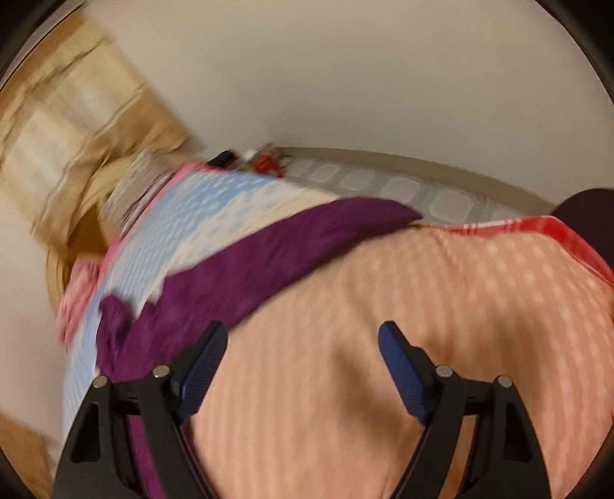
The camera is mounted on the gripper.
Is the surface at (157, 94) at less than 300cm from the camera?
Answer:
Yes.
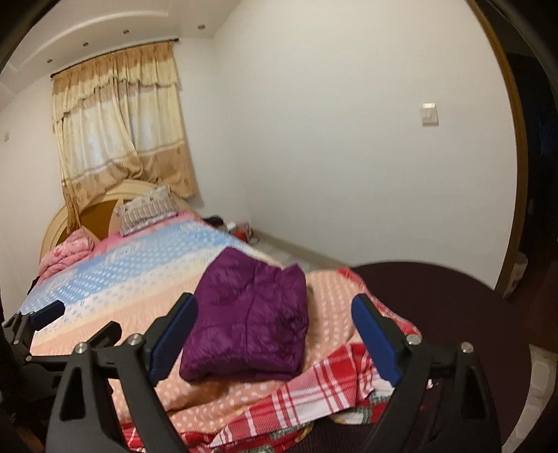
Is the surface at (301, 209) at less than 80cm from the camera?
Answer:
No.
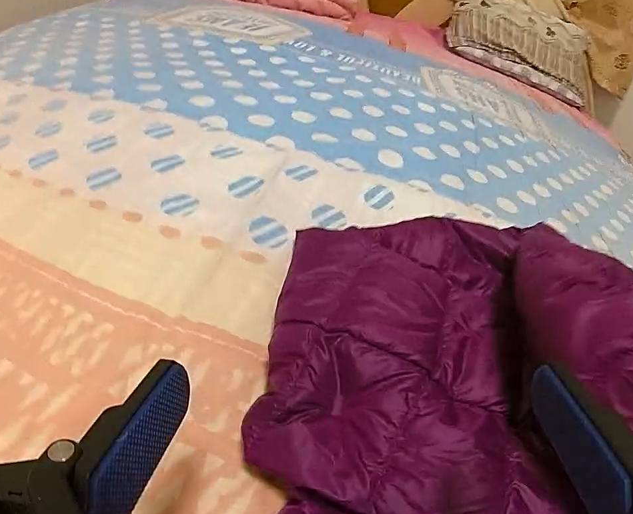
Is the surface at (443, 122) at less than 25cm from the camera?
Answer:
No.
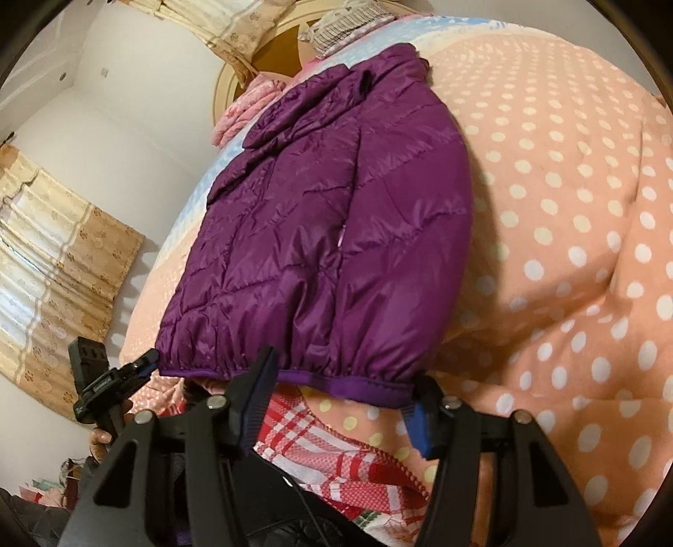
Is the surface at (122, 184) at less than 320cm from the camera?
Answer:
Yes.
